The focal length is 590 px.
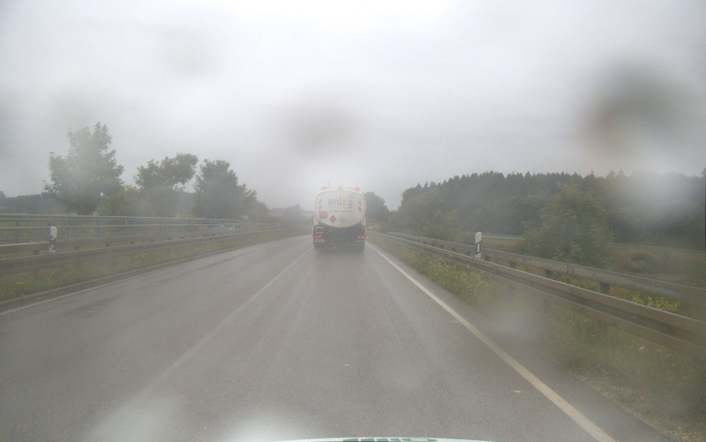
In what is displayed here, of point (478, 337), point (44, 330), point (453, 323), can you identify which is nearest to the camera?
point (478, 337)

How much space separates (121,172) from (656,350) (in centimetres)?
2933

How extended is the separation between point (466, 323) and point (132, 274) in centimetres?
1072

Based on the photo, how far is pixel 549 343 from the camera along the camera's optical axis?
7.32 m

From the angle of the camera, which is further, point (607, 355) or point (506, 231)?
point (506, 231)

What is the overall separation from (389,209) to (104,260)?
1376 centimetres

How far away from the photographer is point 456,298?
39.3 feet

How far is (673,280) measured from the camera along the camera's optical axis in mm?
5891

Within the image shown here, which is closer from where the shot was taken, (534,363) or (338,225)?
(534,363)

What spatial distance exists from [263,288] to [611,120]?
892 cm

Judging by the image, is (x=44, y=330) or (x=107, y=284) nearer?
(x=44, y=330)

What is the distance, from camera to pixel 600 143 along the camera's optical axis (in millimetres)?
6039

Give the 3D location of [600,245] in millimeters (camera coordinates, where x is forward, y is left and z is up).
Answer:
(21891, -8914, -970)

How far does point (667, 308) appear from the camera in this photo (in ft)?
18.7

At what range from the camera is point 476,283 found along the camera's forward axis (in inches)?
490

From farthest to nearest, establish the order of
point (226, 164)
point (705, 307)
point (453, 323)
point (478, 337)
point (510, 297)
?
point (226, 164)
point (510, 297)
point (453, 323)
point (478, 337)
point (705, 307)

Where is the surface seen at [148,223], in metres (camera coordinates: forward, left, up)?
(36.07, 12.80, -0.35)

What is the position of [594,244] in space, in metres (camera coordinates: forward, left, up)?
(20.75, -8.23, -0.90)

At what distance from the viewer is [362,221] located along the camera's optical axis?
89.7ft

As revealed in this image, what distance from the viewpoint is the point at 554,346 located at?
7.16 metres

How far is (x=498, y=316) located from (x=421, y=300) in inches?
91.0

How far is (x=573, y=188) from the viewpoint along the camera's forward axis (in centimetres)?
2222

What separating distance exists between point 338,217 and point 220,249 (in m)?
5.85
